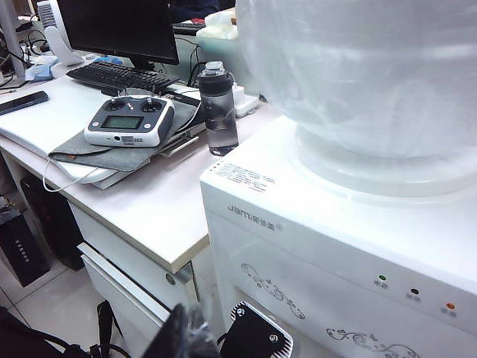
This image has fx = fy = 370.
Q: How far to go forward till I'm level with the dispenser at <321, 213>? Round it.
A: approx. 20 centimetres
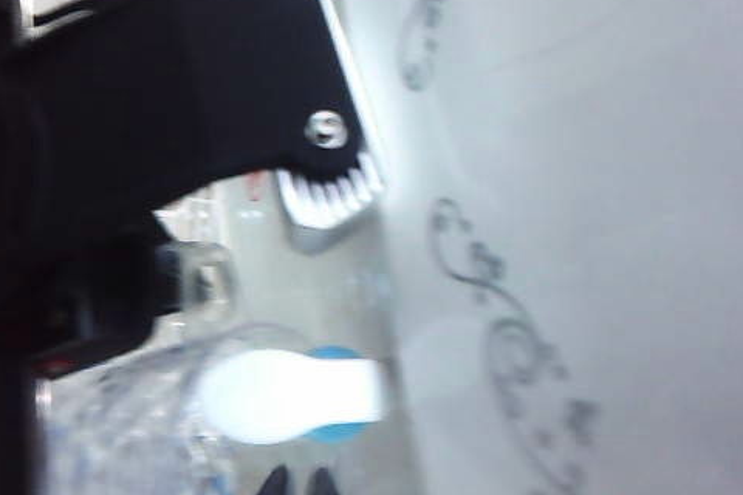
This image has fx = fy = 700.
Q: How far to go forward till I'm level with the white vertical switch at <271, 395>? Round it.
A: approx. 5 centimetres
